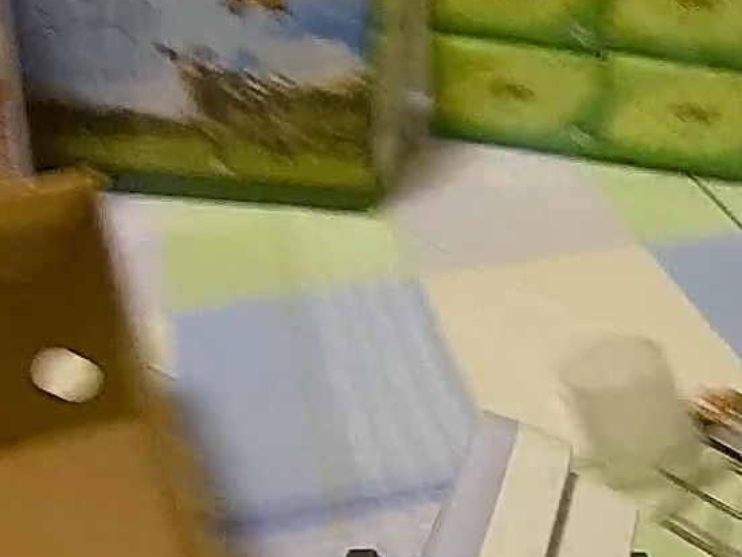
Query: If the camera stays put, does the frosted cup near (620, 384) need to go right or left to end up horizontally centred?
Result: Left.
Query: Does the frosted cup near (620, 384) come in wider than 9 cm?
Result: No.
